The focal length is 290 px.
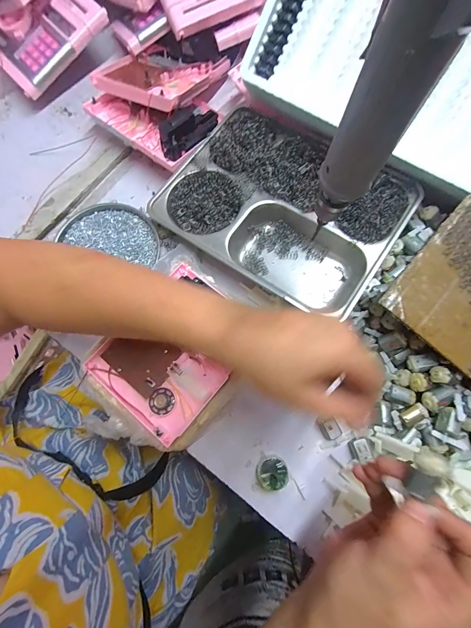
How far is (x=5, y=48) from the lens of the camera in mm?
435

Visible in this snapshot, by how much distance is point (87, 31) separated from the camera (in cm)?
42.1

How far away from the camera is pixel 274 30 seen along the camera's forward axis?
0.344m

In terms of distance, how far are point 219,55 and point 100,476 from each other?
0.604 meters

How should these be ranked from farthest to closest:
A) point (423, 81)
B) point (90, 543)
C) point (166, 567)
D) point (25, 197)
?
point (25, 197), point (166, 567), point (90, 543), point (423, 81)

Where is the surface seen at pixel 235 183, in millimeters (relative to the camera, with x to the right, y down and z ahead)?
(0, -168, 374)

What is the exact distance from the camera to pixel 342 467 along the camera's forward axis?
32.6cm

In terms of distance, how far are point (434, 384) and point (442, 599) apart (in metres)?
0.192

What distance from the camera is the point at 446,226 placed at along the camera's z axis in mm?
311

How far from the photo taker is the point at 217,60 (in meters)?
0.432

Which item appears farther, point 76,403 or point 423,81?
point 76,403

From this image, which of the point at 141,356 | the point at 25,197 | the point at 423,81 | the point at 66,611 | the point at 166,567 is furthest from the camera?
the point at 25,197

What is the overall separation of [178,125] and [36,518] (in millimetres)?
434

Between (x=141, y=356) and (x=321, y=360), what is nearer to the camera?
(x=321, y=360)

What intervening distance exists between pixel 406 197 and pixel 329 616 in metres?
0.402

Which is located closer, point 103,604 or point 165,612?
point 103,604

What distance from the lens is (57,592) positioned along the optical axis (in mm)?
183

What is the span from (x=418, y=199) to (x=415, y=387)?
221 mm

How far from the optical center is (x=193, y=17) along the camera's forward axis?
1.314ft

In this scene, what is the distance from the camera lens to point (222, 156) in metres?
0.383

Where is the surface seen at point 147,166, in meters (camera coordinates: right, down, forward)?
(-0.131, -0.222, 0.437)

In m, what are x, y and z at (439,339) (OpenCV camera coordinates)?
(0.203, 0.025, 0.289)

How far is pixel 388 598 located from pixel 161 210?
1.320 ft
